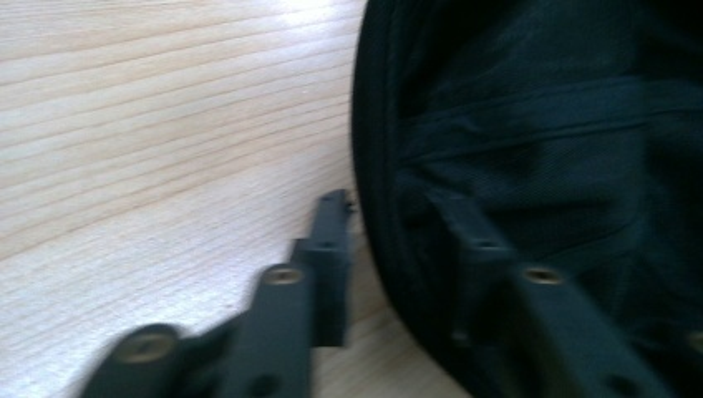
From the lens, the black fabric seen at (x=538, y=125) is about 119mm away.
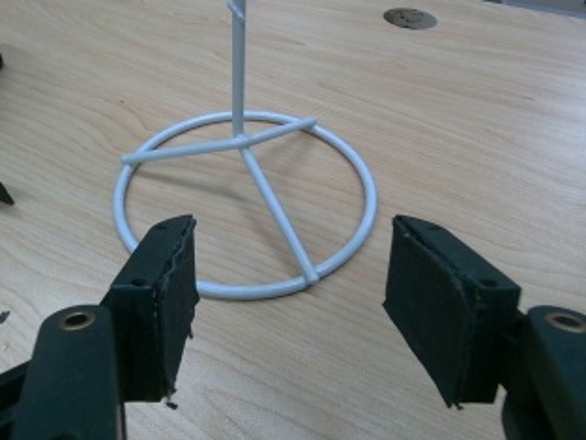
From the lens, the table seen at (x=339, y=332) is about 166mm away.
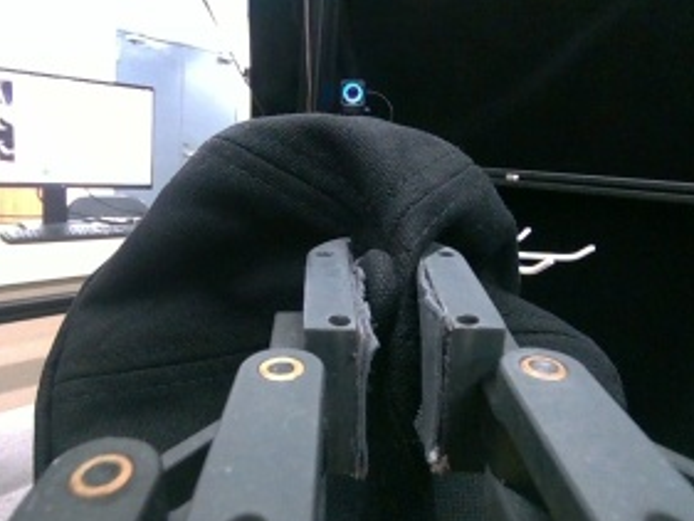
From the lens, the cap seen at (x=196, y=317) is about 142mm away.
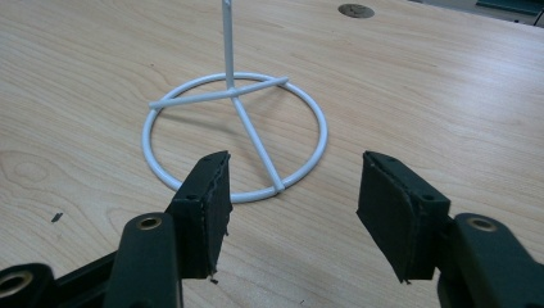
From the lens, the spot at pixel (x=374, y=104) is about 239mm away.
